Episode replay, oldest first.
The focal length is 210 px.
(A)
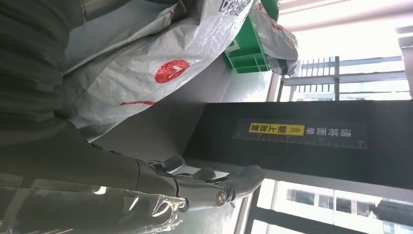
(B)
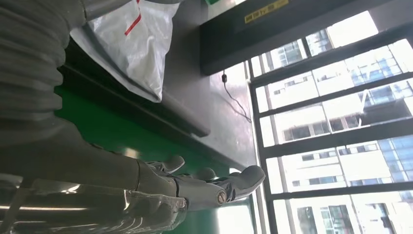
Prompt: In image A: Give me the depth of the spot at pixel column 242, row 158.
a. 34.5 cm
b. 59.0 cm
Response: a

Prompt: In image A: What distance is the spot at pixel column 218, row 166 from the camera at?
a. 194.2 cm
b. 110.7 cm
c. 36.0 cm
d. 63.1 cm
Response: c

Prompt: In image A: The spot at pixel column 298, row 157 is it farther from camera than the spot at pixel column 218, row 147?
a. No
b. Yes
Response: a

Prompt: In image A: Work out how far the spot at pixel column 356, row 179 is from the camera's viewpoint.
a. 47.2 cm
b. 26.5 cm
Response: b

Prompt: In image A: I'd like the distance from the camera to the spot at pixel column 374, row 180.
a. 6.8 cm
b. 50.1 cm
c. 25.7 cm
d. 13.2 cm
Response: c

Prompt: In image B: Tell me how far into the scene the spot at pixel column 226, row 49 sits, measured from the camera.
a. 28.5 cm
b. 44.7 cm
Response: b

